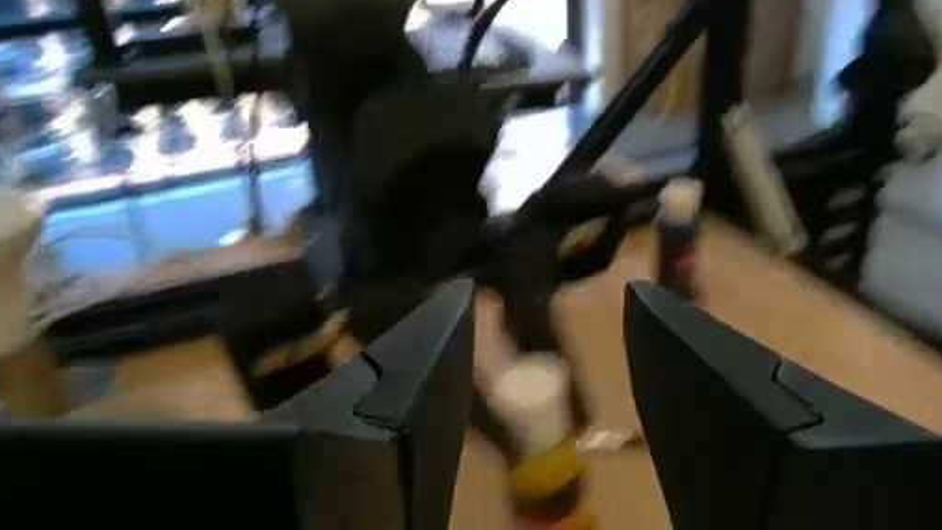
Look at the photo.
Straight-line range from the fingertips to the bottle at (679,216): 0.395 metres.
